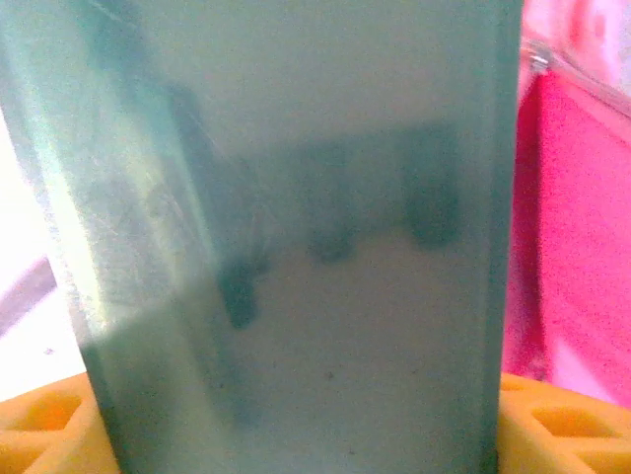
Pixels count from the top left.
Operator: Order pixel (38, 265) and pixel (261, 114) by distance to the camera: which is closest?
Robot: pixel (261, 114)
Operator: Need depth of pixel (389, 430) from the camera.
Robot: 63 mm
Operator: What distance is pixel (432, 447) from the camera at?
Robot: 63 mm
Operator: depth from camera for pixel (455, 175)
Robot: 53 mm
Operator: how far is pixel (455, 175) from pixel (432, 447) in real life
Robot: 44 mm
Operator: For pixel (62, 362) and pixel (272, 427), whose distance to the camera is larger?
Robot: pixel (62, 362)
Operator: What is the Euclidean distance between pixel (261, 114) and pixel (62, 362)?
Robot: 199 mm
